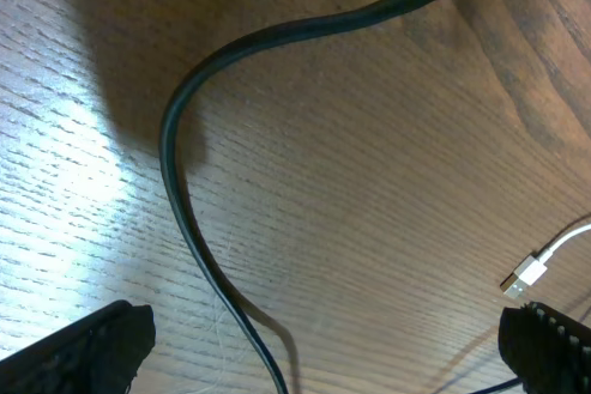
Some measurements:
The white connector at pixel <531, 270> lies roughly 17.0 cm from the fingertips.
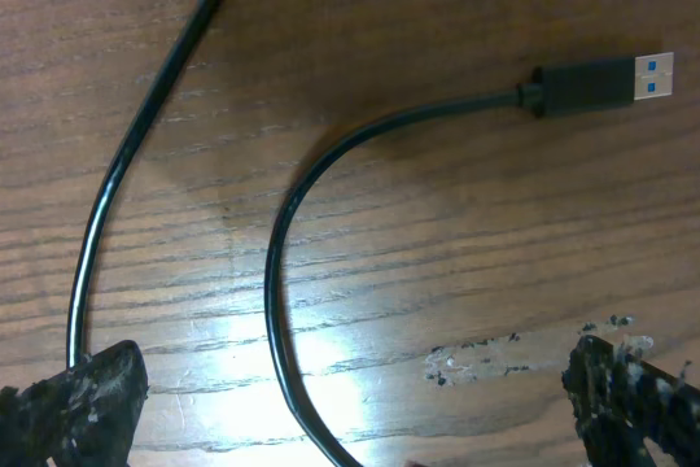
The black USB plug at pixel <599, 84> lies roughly 11.1 cm from the fingertips.
